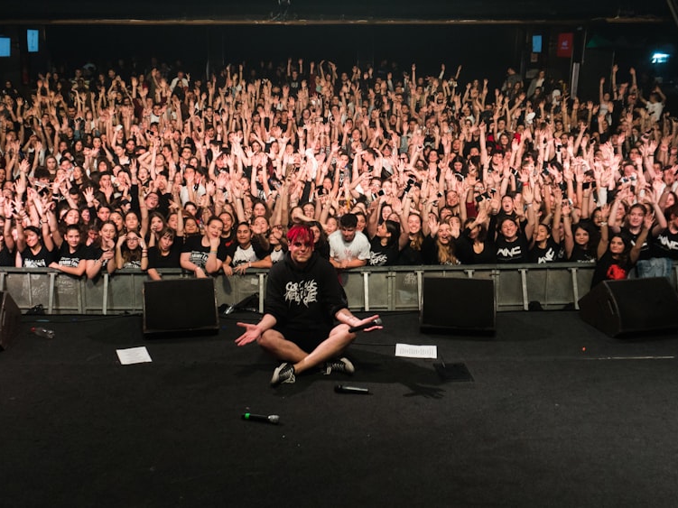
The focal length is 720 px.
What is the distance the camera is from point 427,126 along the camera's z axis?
12.8 meters

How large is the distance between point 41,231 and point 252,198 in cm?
248

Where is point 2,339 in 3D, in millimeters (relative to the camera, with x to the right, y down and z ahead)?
(-3082, 786, 6408)

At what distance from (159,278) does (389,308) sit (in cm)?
248

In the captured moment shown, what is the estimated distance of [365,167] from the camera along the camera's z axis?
10429 millimetres

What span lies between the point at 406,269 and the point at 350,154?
14.9ft

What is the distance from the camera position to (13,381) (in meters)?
5.83

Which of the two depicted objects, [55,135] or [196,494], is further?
[55,135]

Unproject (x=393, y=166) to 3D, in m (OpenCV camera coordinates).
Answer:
(0.82, -1.33, 11.00)

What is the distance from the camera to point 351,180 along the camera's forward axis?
10.6 m

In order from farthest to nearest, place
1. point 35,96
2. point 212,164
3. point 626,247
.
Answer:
point 35,96 → point 212,164 → point 626,247

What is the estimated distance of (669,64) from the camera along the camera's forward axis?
1923 centimetres

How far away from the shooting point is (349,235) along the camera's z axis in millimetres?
7621

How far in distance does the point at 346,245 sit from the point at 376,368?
1.85 meters

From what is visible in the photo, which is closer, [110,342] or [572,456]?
[572,456]

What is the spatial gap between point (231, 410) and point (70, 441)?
3.81 feet

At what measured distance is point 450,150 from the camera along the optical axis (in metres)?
12.0

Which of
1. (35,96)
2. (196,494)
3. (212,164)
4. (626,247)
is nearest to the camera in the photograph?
(196,494)

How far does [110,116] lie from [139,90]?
221 cm

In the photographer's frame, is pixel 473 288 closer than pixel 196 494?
No

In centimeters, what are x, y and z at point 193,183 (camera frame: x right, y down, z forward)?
(-206, -100, 1005)

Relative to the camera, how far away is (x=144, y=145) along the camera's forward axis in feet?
37.3

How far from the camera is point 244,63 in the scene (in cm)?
1808
